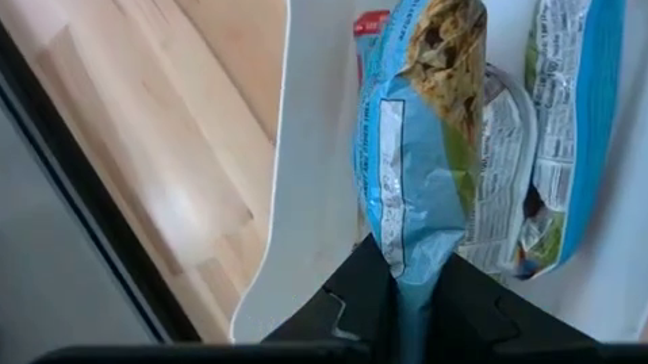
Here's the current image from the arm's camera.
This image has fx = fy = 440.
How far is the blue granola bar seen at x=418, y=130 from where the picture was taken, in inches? 2.9 inches
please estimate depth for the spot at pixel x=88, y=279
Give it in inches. 13.5 inches
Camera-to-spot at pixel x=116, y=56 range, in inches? 11.1 inches
